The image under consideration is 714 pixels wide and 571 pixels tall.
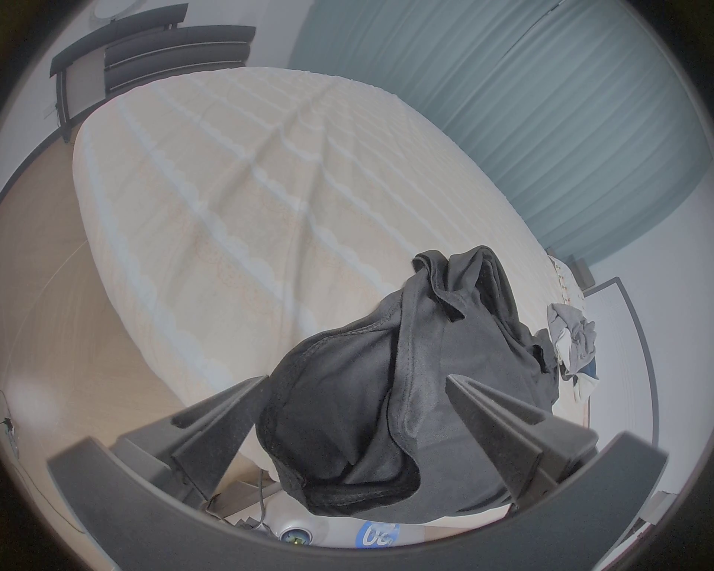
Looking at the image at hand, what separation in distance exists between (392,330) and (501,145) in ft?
5.396

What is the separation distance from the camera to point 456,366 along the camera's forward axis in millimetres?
184

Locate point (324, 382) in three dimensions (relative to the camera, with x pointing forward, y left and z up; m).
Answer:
(0.124, 0.022, -0.067)

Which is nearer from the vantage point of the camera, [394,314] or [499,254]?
[394,314]

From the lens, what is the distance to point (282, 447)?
9.3 cm

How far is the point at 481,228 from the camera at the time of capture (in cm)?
40.0

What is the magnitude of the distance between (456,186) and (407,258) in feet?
1.256

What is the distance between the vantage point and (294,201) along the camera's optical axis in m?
0.180

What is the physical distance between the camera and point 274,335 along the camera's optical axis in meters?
0.125

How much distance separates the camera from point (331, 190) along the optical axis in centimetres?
21.1

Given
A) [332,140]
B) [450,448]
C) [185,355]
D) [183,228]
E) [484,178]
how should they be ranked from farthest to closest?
1. [484,178]
2. [332,140]
3. [450,448]
4. [183,228]
5. [185,355]

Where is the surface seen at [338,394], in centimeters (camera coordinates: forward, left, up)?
(12.4, 1.2, -7.6)

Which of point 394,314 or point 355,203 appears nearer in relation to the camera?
point 394,314

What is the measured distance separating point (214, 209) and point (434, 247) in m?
0.263

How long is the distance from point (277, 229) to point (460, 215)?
0.369m

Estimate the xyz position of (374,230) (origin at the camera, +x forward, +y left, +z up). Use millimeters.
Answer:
(217, -21, 63)

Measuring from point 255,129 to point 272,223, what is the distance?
17.0 cm

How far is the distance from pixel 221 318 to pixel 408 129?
0.705 meters

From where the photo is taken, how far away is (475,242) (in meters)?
0.342

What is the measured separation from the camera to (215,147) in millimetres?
160

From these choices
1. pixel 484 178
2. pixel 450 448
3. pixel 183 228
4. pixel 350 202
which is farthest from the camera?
pixel 484 178

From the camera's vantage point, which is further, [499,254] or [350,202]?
[499,254]

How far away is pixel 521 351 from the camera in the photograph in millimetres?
252
